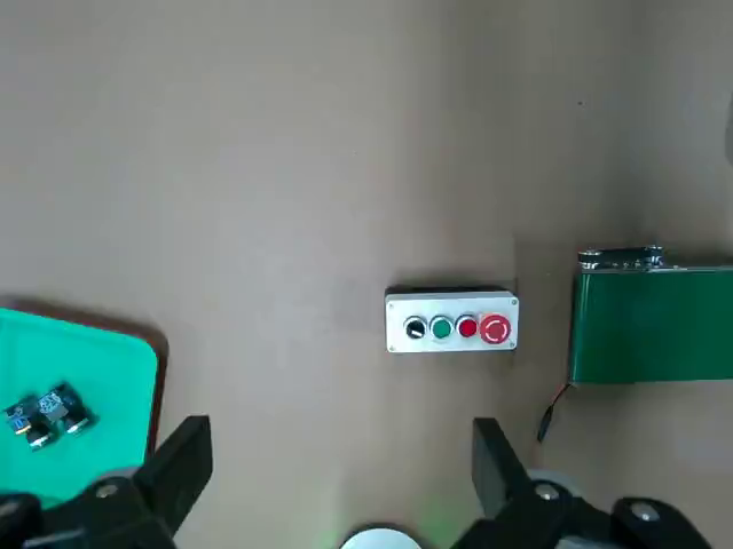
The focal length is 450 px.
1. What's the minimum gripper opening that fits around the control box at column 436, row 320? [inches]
3.0 inches
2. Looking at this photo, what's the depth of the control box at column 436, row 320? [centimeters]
56.5 centimeters
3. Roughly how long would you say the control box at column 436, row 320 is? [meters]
0.169 meters
